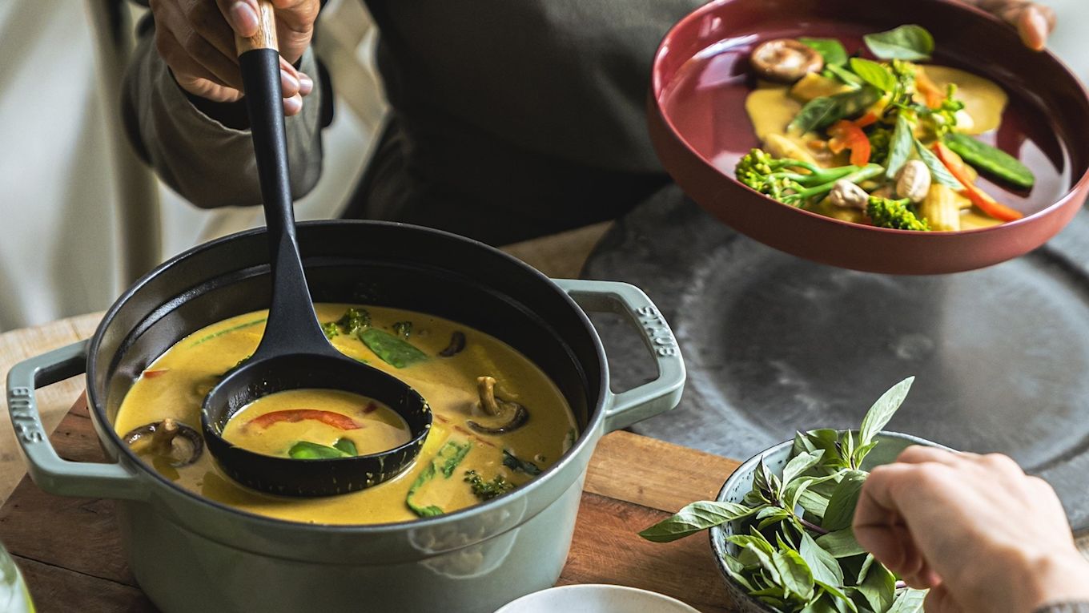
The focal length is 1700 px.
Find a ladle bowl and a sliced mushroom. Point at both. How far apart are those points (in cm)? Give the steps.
Ladle bowl: at (324, 467), depth ~ 73.4 cm
Sliced mushroom: at (166, 441), depth ~ 77.9 cm
Offset across the image ~ 7.8 cm
Depth offset = 77.9 - 73.4 = 4.5 cm
Straight-line distance = sqrt(offset across the image**2 + depth offset**2) = sqrt(7.8**2 + 4.5**2) = 9.0 cm
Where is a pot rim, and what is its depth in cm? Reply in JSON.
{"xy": [351, 529], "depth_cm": 67.5}
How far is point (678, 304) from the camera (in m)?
1.028
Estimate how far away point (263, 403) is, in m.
0.806
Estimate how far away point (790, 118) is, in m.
1.062
